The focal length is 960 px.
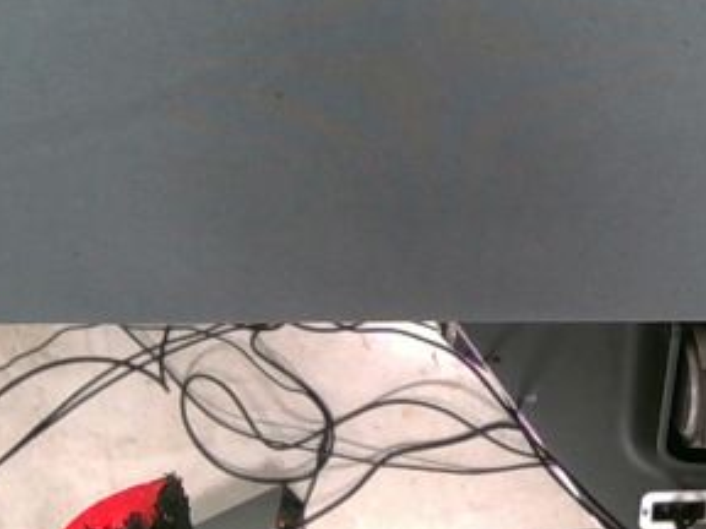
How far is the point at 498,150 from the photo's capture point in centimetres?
23.6

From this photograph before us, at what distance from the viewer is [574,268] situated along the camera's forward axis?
0.819 feet

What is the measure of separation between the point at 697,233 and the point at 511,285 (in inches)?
2.00

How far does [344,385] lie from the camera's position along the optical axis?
1.373 m

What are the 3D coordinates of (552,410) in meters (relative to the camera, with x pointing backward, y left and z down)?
(-0.945, -0.203, 0.147)

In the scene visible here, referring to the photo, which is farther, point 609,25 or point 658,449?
point 658,449

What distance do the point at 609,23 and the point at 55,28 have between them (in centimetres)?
12.8

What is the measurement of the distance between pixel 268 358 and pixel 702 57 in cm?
117.1

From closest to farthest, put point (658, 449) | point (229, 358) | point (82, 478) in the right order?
point (658, 449) < point (229, 358) < point (82, 478)

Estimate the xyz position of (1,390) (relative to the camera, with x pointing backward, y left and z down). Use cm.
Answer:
(-142.0, 50.0, 18.2)

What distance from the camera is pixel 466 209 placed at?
24.4 centimetres

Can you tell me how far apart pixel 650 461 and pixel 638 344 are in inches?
5.76

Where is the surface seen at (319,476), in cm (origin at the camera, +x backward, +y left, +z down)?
(-146.0, 4.8, 32.4)

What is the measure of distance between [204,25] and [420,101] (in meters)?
0.053

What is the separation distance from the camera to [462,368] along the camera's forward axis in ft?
4.419

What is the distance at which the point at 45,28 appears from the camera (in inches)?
9.10

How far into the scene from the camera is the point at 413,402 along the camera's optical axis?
138.1 cm

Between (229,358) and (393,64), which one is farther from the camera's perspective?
(229,358)

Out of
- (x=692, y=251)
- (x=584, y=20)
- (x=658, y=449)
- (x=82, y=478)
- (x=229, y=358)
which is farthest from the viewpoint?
(x=82, y=478)

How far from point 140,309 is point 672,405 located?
30.59 inches

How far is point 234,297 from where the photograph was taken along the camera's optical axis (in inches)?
10.32

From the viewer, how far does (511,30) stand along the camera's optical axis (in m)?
0.222
